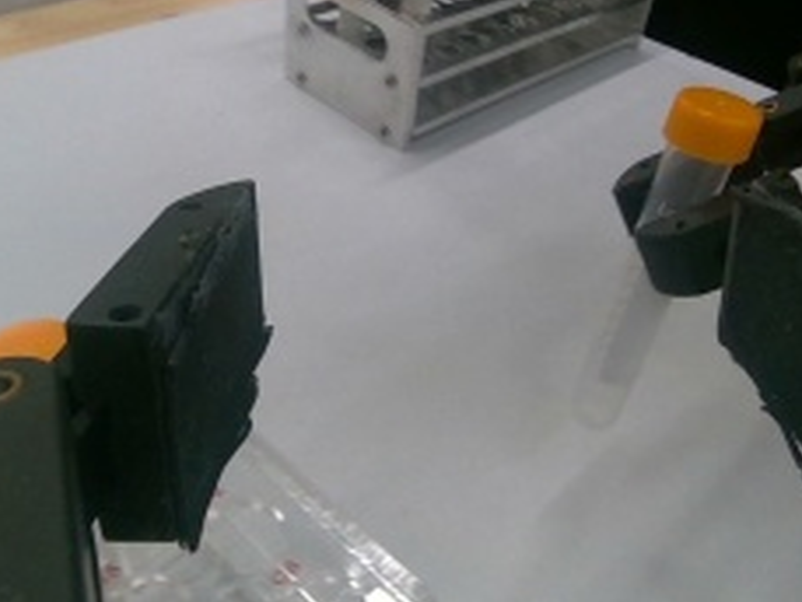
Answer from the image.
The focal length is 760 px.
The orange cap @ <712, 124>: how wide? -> Roughly 2.0 centimeters.
